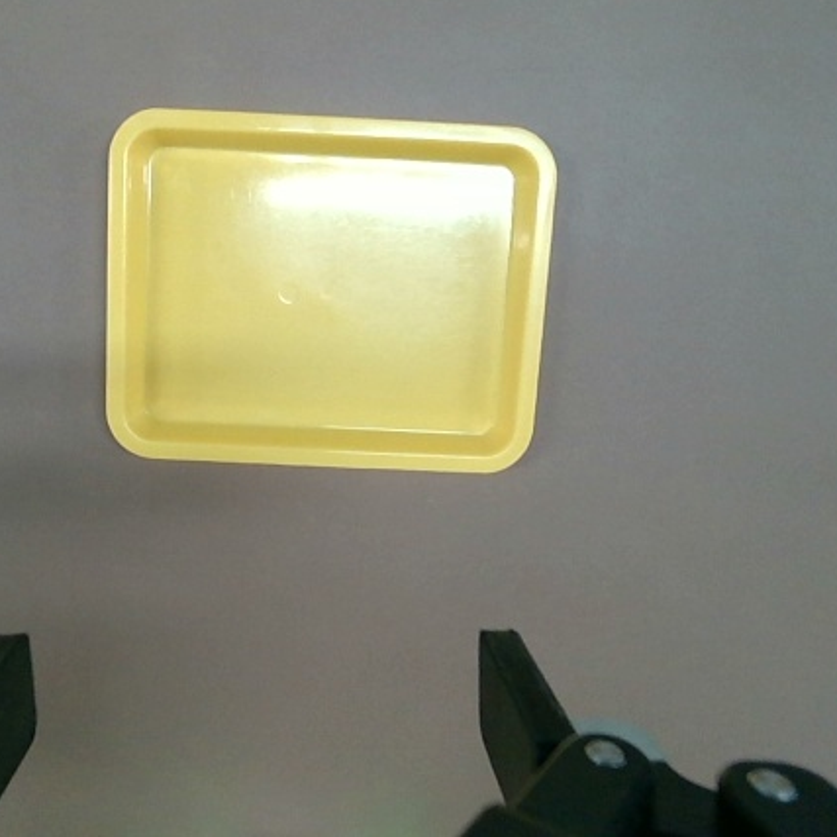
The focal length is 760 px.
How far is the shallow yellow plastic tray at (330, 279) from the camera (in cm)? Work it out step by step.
Real size ~ 33.4 cm
Edges: (108, 280), (544, 302)
Size in the image = sqrt((544 - 108)**2 + (302 - 280)**2) = 437 px
Distance = focal length * real size / size in the image = 760 * 33.4 / 437 = 58.1 cm
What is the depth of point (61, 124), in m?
0.580
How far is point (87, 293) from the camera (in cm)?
60.0
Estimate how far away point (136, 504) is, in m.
0.626
